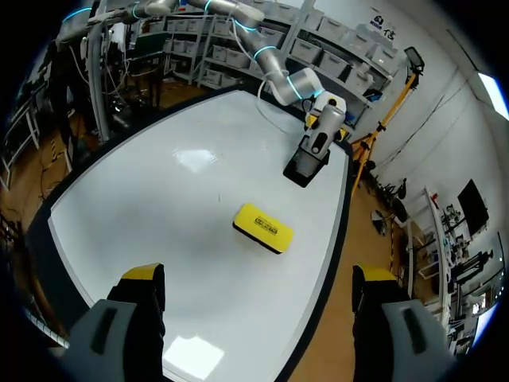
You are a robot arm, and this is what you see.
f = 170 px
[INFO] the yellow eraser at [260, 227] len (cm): 11.1
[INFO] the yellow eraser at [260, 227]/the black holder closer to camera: yellow eraser
